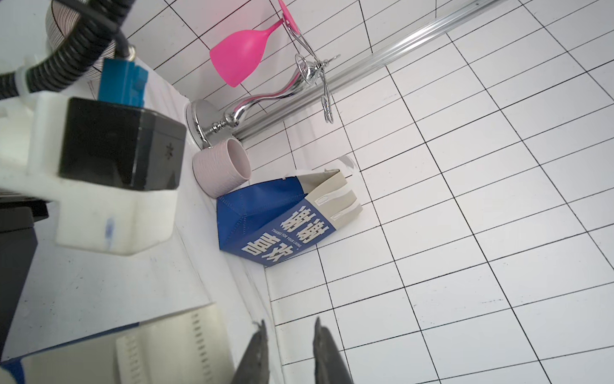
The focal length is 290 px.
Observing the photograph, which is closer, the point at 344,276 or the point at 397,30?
the point at 344,276

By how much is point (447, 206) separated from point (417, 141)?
16.1 cm

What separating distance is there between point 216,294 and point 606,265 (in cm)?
67.6

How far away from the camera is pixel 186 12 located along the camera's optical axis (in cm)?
55.0

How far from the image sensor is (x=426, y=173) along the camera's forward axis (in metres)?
0.669

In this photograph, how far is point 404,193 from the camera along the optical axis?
675mm

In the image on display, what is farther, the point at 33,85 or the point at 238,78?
the point at 238,78

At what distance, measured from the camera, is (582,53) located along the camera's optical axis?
62.9cm

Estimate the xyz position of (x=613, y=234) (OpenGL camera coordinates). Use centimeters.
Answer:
(53.0, -6.7, -52.9)

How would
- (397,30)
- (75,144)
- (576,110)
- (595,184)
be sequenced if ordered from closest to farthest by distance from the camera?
1. (75,144)
2. (595,184)
3. (576,110)
4. (397,30)

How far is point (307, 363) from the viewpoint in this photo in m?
0.642

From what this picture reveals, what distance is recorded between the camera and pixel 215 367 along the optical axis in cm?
9.0

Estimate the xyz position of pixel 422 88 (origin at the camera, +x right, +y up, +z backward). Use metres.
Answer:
(0.291, 0.245, -0.733)

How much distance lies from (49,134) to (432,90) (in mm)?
782

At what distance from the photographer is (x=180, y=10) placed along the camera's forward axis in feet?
1.780

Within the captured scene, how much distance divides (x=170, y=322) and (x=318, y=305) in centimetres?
62.0

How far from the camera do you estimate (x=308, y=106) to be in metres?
0.845

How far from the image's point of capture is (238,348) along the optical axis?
0.519 meters

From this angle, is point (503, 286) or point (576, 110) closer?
point (503, 286)

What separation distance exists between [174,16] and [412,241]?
661 mm

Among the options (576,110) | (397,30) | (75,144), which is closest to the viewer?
(75,144)

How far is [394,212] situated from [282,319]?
0.355 m

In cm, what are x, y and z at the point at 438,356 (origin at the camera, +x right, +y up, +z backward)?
(24.8, -28.8, -56.5)
